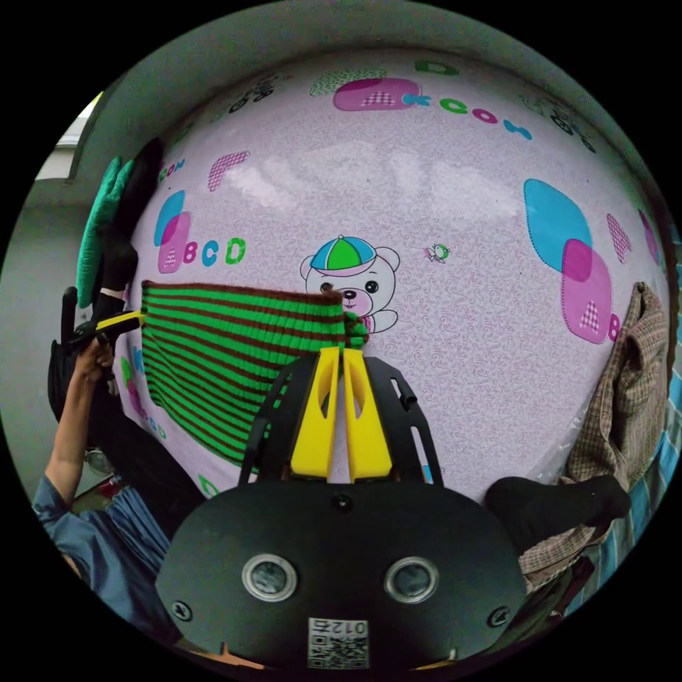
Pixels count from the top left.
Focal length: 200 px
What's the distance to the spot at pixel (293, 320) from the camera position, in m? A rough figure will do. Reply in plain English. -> The distance from the camera to the spot at pixel (293, 320) is 0.19 m.
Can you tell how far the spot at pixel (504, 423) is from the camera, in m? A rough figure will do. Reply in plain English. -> In camera coordinates, the spot at pixel (504, 423) has a depth of 0.16 m.
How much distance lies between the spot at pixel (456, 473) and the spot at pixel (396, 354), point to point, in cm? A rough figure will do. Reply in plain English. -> Measured point to point, the spot at pixel (456, 473) and the spot at pixel (396, 354) are 16 cm apart.
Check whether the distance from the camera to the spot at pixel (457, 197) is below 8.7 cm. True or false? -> False
